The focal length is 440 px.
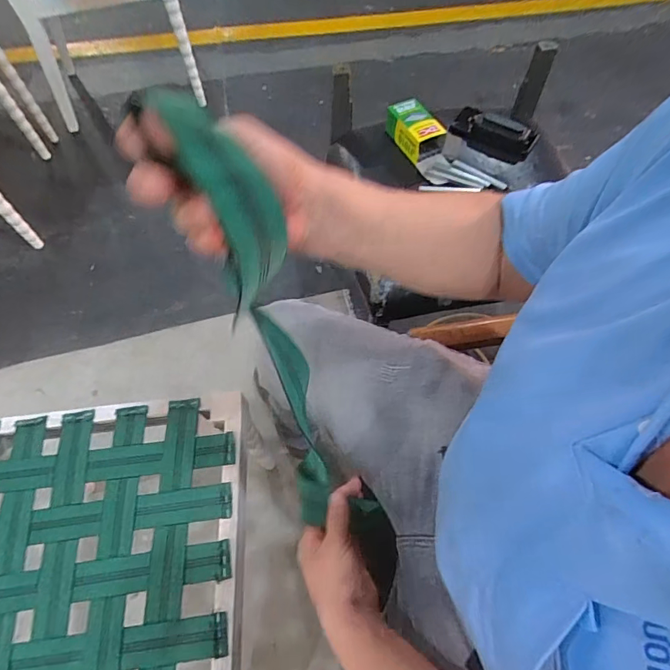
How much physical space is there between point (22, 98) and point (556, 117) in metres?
1.78

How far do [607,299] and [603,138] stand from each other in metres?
1.64

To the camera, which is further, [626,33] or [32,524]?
[626,33]

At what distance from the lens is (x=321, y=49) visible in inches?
70.66

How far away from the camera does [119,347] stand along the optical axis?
3.822 feet

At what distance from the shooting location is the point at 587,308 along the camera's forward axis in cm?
27.4

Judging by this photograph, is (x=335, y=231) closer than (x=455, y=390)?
Yes

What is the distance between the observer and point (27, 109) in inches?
56.69

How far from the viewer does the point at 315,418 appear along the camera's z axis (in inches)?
23.55

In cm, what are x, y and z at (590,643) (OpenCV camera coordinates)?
(12.7, 15.4, 21.8)

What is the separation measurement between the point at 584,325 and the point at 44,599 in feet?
2.22

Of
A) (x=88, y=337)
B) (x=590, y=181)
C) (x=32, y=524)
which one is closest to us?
(x=590, y=181)

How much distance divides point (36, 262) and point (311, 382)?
46.53 inches

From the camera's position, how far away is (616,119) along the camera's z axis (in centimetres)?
154.5

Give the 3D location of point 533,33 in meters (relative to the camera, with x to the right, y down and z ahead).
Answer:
(0.797, -1.213, 1.756)

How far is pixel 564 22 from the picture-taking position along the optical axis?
174.6 centimetres

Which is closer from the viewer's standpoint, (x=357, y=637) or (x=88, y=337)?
(x=357, y=637)

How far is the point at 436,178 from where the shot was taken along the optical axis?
0.82m

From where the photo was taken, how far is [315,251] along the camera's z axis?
0.35 m

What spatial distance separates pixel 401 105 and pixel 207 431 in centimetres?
69.0

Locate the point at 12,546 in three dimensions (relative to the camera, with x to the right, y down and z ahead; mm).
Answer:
(-424, 277, 574)

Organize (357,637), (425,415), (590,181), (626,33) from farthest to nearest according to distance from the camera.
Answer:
(626,33) > (425,415) > (357,637) > (590,181)

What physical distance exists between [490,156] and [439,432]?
0.60 meters
